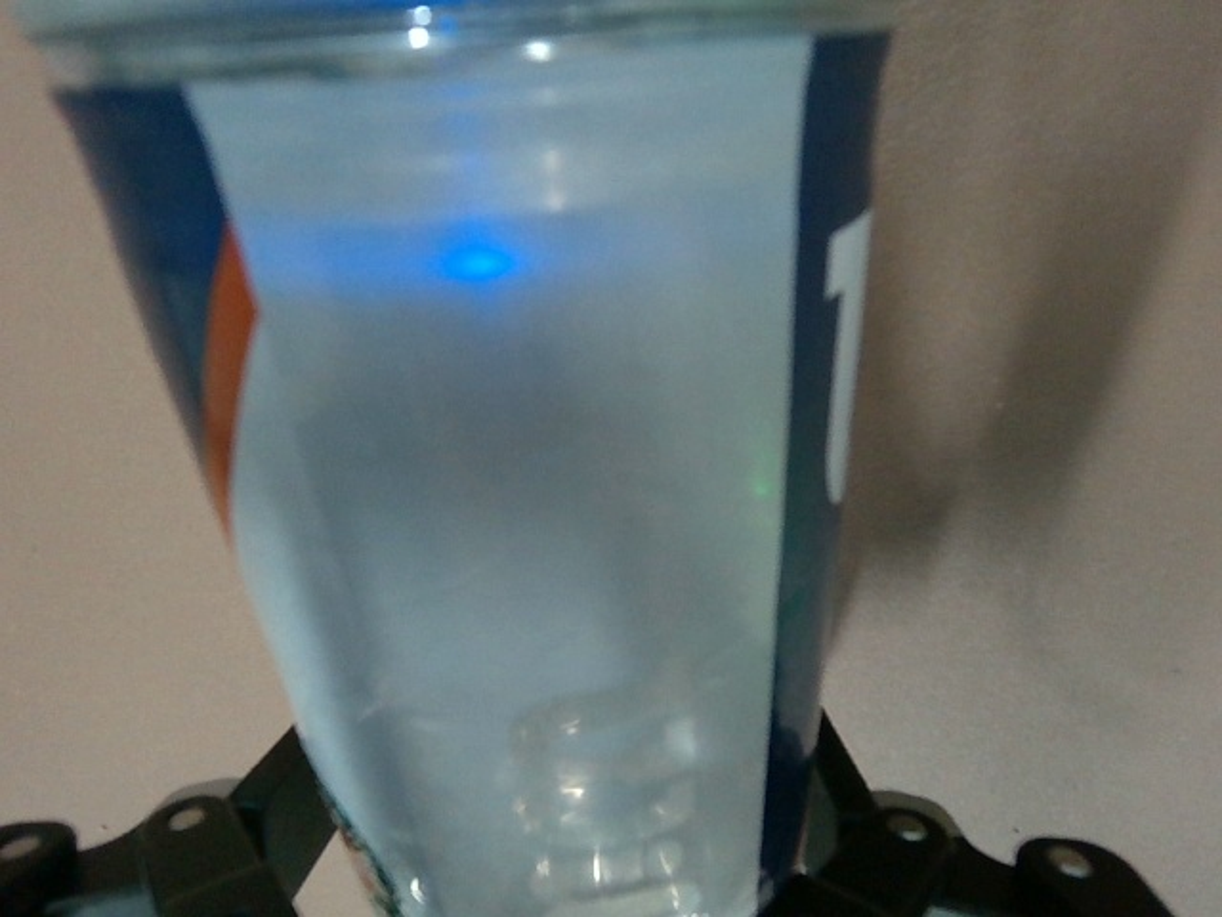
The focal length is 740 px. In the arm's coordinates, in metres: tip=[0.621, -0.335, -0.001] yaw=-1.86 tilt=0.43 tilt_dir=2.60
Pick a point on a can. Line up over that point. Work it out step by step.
Can: pixel (535, 497)
Going straight down, the gripper lands at: (575, 720)
Error right in the image ≈ 0.001 m
Error up in the image ≈ 0.077 m
Image right, in the arm's axes = (cos(yaw), sin(yaw)) = (cos(-1.86), sin(-1.86)) = (-0.285, -0.958)
Image up, in the arm's axes = (-sin(yaw), cos(yaw)) = (0.958, -0.285)
Move = error right × image right + error up × image up = 0.001 × (-0.285, -0.958) + 0.077 × (0.958, -0.285) = (0.073, -0.023) m
Target = tip + move = (0.621, -0.335) + (0.073, -0.023) = (0.694, -0.358) m
Distance to move = √(0.073² + (-0.023)²) = 0.077 m
Lined up before the move (within 0.02 m)? 0.077 ≥ 0.02, so no
